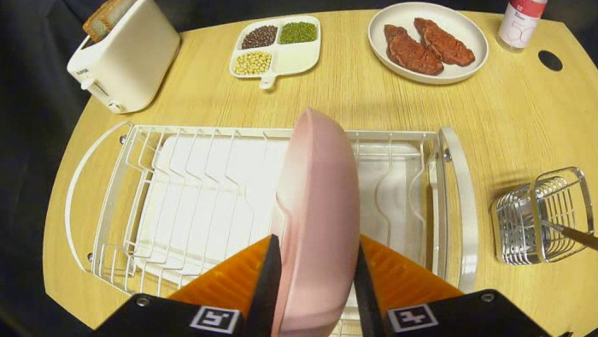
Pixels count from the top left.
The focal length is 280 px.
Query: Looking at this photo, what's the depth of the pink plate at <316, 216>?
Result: 10.9 centimeters
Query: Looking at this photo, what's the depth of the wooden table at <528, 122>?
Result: 28.4 centimeters
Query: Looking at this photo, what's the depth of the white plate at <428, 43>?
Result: 35.1 centimeters
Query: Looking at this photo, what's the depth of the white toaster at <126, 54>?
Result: 34.6 centimeters
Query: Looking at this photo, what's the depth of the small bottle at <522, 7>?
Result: 23.8 centimeters
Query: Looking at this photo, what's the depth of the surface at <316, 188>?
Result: 11.4 centimeters
